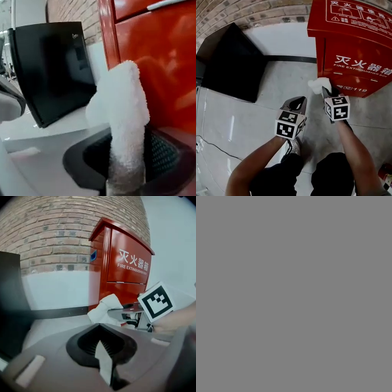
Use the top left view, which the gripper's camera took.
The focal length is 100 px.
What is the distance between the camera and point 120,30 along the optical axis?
0.276 ft

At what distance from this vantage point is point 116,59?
105 mm

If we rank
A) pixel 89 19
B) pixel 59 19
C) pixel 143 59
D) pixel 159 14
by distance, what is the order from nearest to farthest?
pixel 159 14
pixel 143 59
pixel 89 19
pixel 59 19

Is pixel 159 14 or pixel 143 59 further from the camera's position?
pixel 143 59

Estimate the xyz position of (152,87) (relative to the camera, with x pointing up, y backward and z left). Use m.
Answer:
(0.008, -0.083, -0.049)

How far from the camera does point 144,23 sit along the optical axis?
0.061 meters

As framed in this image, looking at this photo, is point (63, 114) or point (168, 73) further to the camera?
point (63, 114)

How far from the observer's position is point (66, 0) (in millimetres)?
702

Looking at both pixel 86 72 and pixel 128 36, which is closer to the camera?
pixel 128 36

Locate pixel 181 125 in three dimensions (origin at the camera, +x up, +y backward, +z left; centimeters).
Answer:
(-3.0, -7.3, -7.3)

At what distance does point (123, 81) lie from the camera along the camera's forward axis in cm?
8.5

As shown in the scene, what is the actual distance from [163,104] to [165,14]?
0.077 meters

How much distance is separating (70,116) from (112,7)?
55.8cm

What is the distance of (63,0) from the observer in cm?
75.6

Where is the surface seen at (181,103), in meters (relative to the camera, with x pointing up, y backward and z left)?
(-0.008, -0.065, -0.066)

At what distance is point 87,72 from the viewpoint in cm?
60.6

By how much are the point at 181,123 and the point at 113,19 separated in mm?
125

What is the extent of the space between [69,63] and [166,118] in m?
0.542

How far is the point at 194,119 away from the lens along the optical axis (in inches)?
2.38

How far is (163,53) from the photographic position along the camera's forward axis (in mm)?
60

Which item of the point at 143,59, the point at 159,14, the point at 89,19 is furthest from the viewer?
the point at 89,19

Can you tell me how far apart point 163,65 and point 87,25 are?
0.679 m
